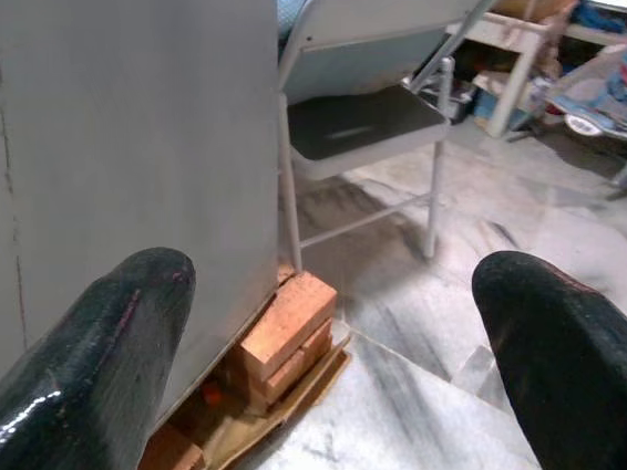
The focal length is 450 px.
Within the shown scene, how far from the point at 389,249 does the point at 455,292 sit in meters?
0.201

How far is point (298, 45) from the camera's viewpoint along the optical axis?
26.14 inches

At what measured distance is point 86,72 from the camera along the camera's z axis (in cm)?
31.3

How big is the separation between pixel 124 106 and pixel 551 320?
0.357m

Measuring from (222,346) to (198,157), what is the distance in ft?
1.114

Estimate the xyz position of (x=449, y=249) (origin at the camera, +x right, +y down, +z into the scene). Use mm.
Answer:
(361, 39, 1217)

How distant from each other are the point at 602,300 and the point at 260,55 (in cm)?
48.2

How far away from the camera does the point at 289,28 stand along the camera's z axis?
64.0cm

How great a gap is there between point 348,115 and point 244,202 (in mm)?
414

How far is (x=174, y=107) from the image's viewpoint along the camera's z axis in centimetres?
40.4

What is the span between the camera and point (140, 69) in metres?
0.354

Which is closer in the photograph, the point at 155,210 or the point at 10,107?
the point at 10,107

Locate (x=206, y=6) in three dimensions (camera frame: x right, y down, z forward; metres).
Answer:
(-0.094, -0.201, 0.393)

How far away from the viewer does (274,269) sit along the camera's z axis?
2.498 ft

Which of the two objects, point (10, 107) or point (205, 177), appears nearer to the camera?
point (10, 107)

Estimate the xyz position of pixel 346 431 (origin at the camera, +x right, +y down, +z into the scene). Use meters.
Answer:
(0.060, 0.369, 0.836)

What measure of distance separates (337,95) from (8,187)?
74.6 centimetres

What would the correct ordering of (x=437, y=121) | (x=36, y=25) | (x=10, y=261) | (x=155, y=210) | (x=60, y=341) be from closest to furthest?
(x=60, y=341), (x=36, y=25), (x=10, y=261), (x=155, y=210), (x=437, y=121)

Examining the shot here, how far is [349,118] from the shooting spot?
901mm

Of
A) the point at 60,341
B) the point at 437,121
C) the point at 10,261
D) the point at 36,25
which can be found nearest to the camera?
the point at 60,341

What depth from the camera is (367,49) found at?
0.800 meters

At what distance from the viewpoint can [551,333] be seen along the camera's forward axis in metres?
0.076
